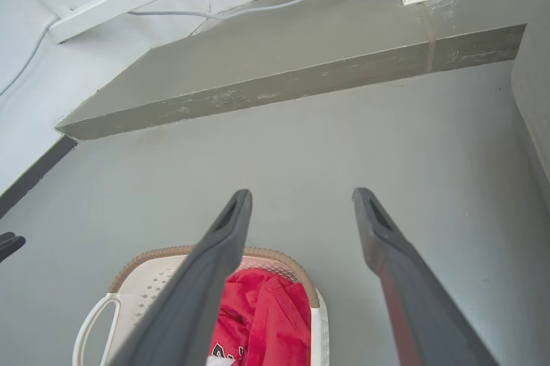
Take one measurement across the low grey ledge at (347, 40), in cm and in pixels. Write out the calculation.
True size ≈ 100.3 cm
Edge pixels: (102, 87), (526, 6)
Apparent size = √((526 - 102)² + (87 - 6)²) = 432 px
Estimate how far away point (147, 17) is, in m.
0.702
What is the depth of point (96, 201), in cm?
63.2
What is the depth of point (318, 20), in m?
0.551
